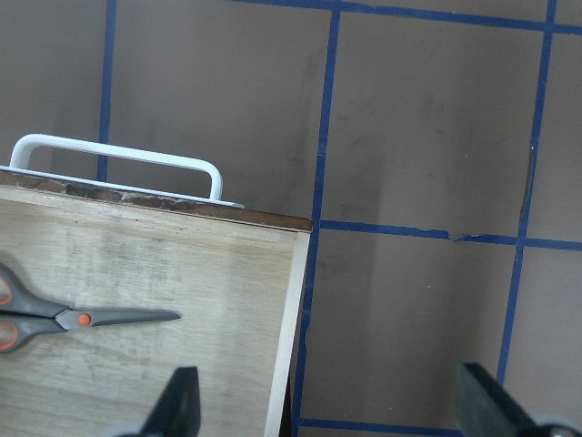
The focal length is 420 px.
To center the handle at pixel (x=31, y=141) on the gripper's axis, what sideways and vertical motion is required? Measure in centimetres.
21.8 to the left and 10.3 up
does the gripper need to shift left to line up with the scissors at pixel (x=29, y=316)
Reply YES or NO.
YES
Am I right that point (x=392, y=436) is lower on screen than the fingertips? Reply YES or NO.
YES
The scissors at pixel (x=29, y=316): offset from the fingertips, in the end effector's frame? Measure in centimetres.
22.7 to the left, 3.8 down and 18.0 forward
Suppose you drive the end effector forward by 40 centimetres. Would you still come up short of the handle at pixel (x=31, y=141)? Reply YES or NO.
NO
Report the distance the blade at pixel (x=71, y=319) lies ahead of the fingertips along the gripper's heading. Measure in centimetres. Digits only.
18.1
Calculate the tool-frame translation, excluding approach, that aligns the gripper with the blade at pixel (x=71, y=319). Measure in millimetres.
194 to the left and 40 down
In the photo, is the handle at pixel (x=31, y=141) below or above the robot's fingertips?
above
